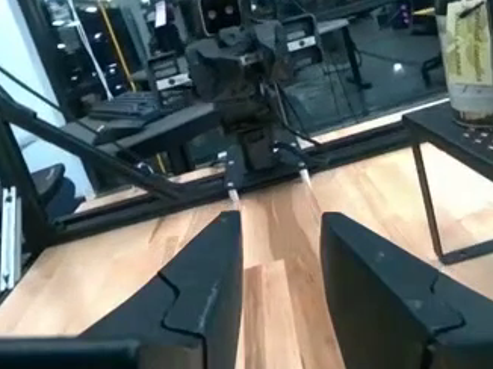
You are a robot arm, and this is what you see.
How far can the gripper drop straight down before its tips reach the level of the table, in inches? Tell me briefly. The tips are 8.5 inches up.
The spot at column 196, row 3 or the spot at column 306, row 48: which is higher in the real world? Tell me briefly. The spot at column 196, row 3 is higher.
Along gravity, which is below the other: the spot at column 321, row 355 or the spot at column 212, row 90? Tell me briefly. It's the spot at column 321, row 355.
